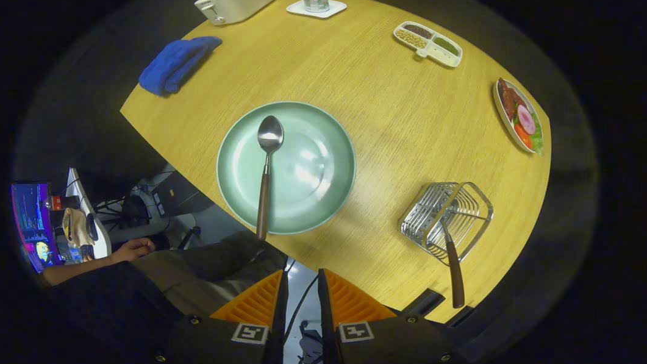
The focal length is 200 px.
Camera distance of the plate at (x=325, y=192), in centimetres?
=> about 28.5 centimetres
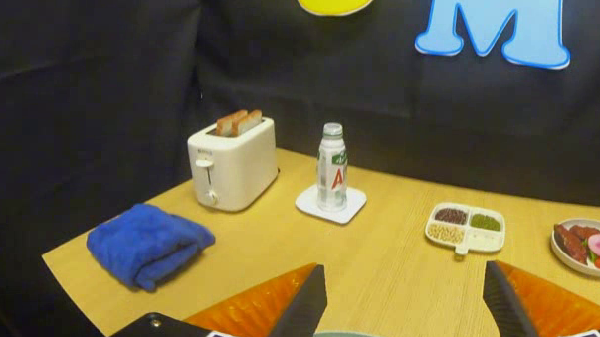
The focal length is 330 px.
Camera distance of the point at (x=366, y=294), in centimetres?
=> about 43.7 centimetres
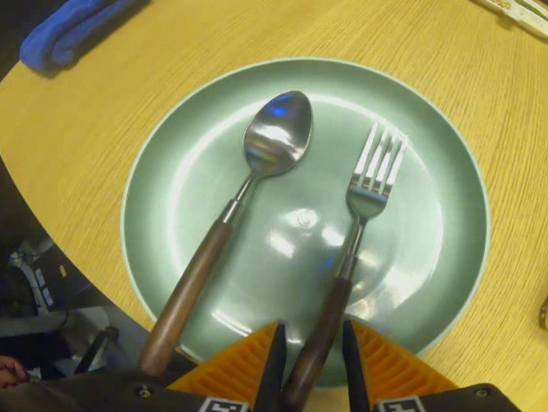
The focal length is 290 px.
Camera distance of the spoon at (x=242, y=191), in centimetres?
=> about 16.0 centimetres
